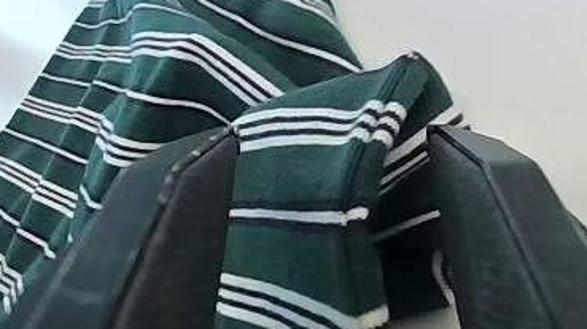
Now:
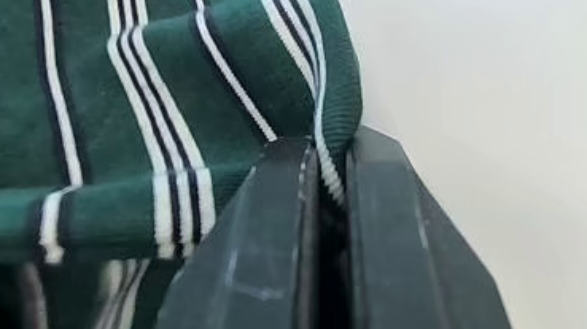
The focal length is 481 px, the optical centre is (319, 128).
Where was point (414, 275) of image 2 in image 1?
on the gripper
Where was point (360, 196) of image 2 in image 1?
on the gripper
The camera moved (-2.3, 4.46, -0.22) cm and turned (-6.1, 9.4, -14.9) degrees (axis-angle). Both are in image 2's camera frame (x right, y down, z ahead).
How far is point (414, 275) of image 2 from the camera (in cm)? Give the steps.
Match in image 1: it moves with the camera, so can't triangulate
Depth by eye ≈ 6.0 cm
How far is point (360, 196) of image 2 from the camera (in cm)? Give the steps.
Match in image 1: it moves with the camera, so can't triangulate
Depth by eye ≈ 7.0 cm
